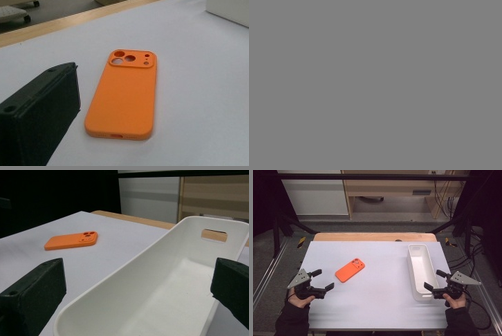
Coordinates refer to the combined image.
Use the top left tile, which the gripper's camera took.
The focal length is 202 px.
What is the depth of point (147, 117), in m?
0.227
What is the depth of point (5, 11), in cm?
159.1
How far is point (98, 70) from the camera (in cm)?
30.5
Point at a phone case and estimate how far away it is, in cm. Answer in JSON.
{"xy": [124, 94], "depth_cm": 25.2}
